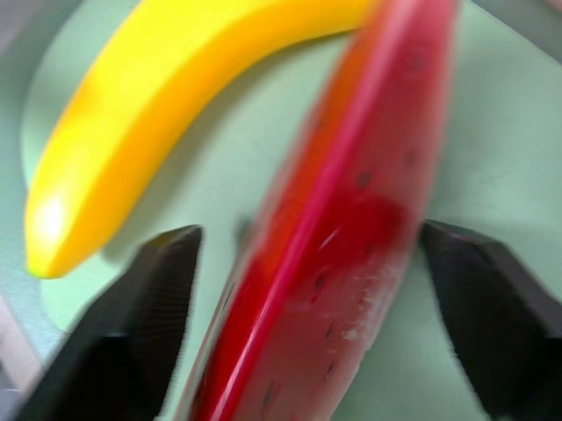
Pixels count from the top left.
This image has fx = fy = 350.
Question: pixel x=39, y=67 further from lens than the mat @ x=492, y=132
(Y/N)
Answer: Y.

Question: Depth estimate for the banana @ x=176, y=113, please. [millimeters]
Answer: 112

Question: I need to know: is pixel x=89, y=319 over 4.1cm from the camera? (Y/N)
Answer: Y.

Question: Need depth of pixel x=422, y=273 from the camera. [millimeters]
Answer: 98

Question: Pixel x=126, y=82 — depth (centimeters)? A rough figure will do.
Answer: 11

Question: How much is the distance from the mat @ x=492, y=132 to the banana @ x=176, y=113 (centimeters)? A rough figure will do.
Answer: 10

